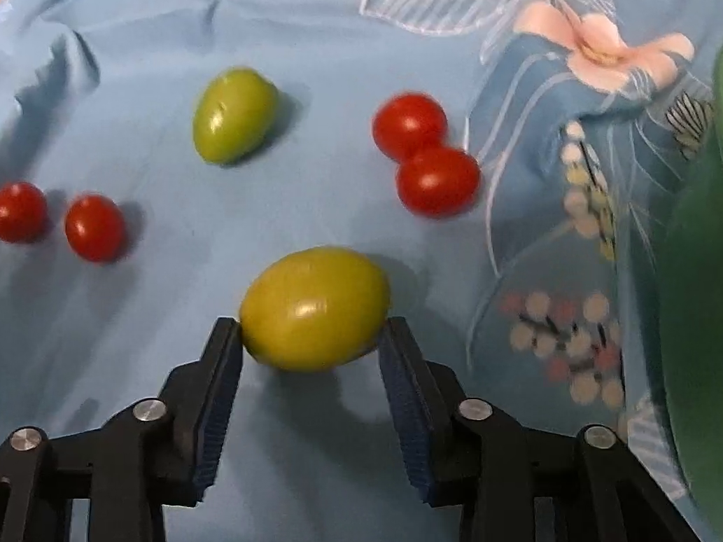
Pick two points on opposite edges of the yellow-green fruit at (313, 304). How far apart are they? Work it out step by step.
True size: about 3.3 cm
Edges: (303, 251), (327, 368)
Apparent size = sqrt((327 - 303)^2 + (368 - 251)^2) = 119 px
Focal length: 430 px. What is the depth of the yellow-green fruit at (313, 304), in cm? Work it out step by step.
Depth = focal length * true size / apparent size = 430 * 3.3 / 119 = 11.9 cm
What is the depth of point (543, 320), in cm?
10.3
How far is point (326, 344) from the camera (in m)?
0.110
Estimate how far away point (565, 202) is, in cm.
11.3
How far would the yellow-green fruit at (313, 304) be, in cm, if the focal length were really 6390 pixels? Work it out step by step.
Depth = focal length * true size / apparent size = 6390 * 3.3 / 119 = 177.2 cm
